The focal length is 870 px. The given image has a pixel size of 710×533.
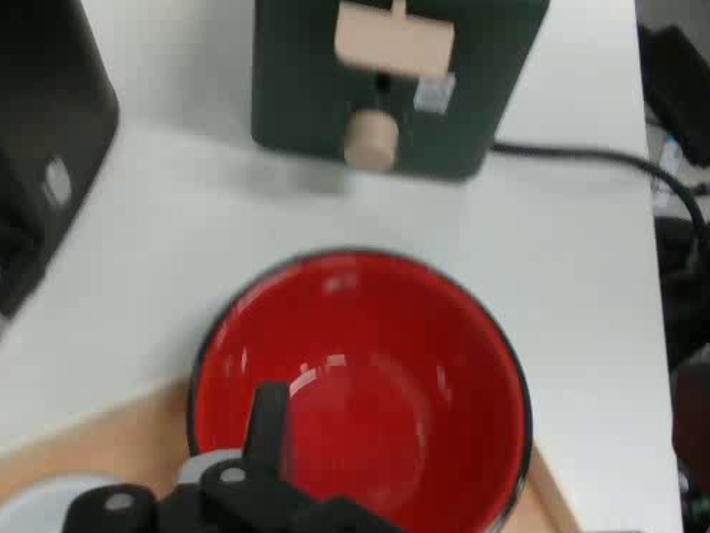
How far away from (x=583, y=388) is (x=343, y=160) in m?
0.182

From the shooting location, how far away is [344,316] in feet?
1.442

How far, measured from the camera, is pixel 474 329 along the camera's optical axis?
1.386 ft

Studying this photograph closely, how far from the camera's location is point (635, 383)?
476 millimetres

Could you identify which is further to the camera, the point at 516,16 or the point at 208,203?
the point at 208,203

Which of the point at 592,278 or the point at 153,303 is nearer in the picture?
the point at 153,303

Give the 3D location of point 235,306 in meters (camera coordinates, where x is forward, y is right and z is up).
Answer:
(0.408, -0.056, -0.019)

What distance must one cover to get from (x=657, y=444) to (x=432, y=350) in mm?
133

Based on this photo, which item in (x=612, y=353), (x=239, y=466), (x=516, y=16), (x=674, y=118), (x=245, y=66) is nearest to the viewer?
(x=239, y=466)

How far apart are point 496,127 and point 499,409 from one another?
5.70 inches

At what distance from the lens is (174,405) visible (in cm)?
43.4

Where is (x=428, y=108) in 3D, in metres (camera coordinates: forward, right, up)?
(0.441, 0.037, 0.079)

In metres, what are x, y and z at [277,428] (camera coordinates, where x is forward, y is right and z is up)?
(0.155, -0.014, -0.029)

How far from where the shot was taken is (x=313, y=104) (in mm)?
451

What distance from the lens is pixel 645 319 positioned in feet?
1.614

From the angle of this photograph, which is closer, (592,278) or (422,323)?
(422,323)

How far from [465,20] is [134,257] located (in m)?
0.214

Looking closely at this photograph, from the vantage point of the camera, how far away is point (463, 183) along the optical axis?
513 mm

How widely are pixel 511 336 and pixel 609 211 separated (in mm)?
103

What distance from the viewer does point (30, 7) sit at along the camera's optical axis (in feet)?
1.185

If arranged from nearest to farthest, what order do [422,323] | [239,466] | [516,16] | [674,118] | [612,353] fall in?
[239,466] → [516,16] → [422,323] → [612,353] → [674,118]

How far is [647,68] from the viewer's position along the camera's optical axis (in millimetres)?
1218

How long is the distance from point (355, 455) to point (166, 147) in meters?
0.208
